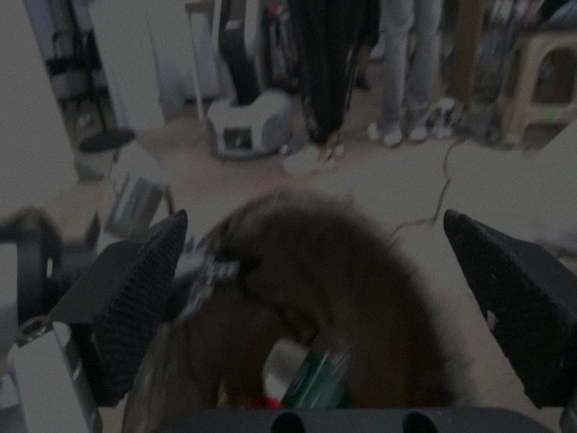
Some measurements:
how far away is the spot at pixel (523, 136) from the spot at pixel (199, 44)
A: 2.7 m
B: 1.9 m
A
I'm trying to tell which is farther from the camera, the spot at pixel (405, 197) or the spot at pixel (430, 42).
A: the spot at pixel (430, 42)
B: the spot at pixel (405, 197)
A
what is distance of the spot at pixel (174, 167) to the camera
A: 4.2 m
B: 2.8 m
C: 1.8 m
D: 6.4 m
C
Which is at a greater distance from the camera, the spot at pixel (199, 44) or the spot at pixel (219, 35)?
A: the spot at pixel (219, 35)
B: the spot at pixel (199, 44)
B
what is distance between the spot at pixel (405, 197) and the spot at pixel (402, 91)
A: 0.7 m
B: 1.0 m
A
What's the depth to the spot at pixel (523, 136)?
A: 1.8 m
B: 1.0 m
A
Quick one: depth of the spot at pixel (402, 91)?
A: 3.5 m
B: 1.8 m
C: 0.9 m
B
